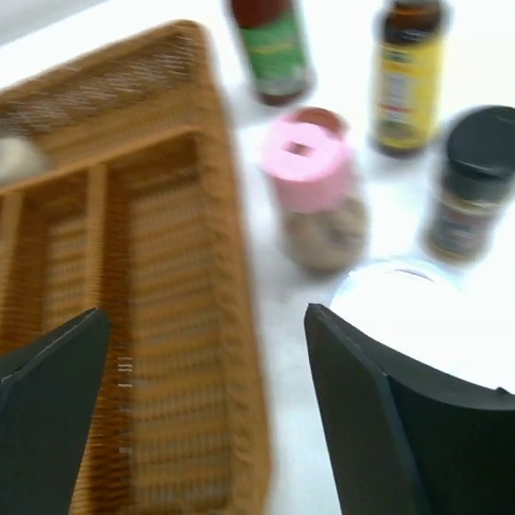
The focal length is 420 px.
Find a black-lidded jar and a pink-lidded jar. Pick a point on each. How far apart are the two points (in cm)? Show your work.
Black-lidded jar: at (490, 145), depth ≈ 18.6 cm
Pink-lidded jar: at (307, 161), depth ≈ 21.3 cm
Gap across the image ≈ 7.7 cm
Depth gap = 21.3 - 18.6 = 2.7 cm
Distance = sqrt(gap across the image^2 + depth gap^2) = sqrt(7.7^2 + 2.7^2) = 8.2 cm
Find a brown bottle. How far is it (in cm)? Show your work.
Location: (409, 56)
Edges: (378, 75), (439, 80)
Size in pixels = sqrt((439 - 378)^2 + (80 - 75)^2) = 61 px
Actual size ≈ 3.5 cm
Distance = focal length * actual size / size in pixels = 420 * 3.5 / 61 = 24.1 cm
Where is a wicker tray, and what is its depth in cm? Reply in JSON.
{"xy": [128, 231], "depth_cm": 34.8}
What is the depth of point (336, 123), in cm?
21.6
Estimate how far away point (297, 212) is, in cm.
23.6
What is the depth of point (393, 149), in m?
0.304
